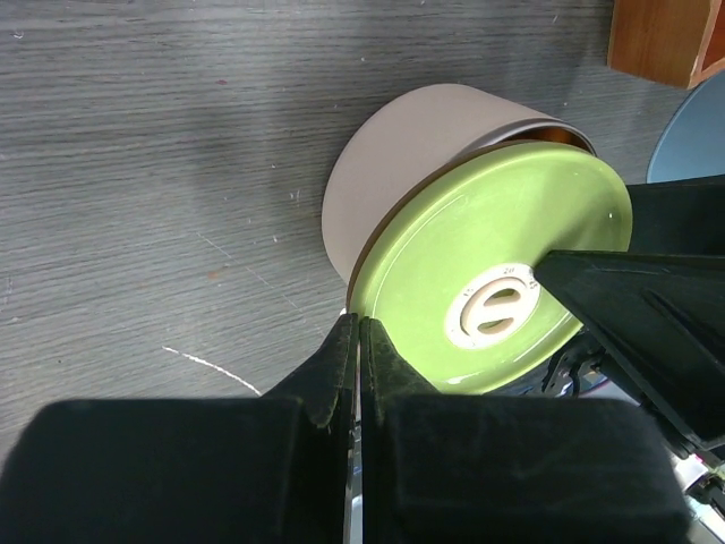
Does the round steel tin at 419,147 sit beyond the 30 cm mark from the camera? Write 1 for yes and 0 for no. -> 0
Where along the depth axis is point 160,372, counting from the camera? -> 8.5 in
